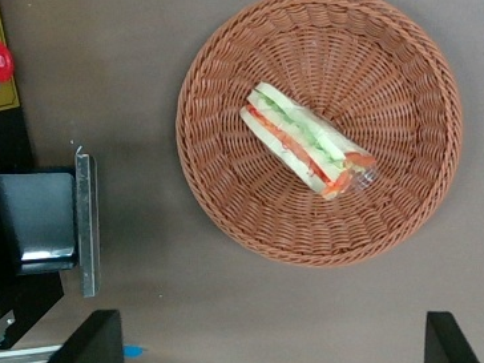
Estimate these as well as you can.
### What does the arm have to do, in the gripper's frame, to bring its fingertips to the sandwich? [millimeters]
right 4 millimeters, then up 11 millimeters, then forward 336 millimeters

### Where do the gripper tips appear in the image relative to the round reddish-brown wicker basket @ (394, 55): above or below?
below

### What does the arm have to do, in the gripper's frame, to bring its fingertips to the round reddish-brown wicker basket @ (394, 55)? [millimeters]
right 97 millimeters, then up 92 millimeters, then forward 401 millimeters

